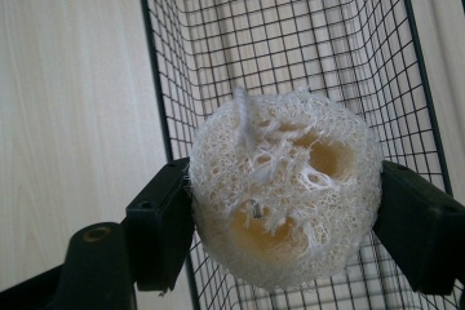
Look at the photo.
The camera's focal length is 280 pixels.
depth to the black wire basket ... 22.7 centimetres
